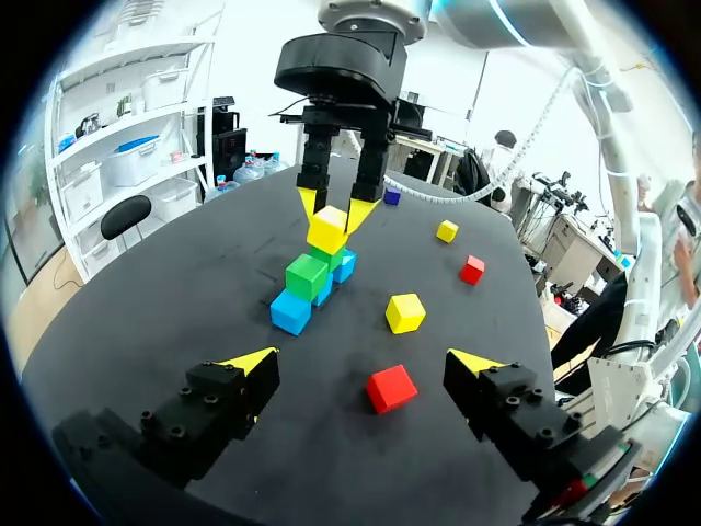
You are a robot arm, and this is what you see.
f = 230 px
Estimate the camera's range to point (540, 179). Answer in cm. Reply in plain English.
Approximately 175.2cm.
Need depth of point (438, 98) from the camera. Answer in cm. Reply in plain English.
231.3cm.
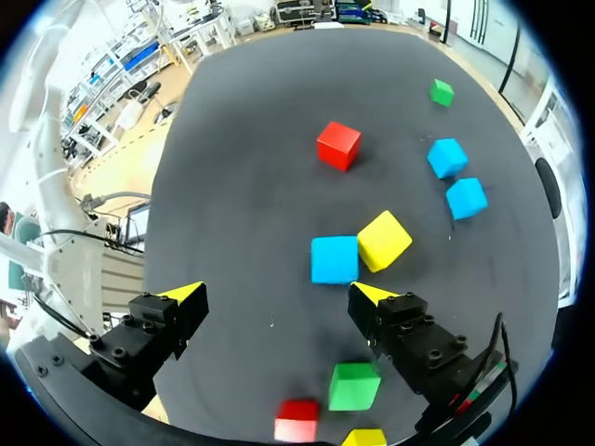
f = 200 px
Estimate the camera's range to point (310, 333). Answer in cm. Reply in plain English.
Approximately 13.2cm.
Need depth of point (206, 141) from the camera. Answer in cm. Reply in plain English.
22.5cm.
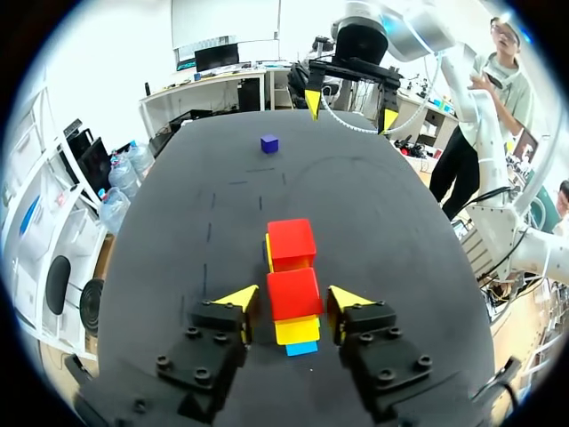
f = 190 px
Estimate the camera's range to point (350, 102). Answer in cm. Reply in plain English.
Approximately 219.4cm.
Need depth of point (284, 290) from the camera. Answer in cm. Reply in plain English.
10.2cm.
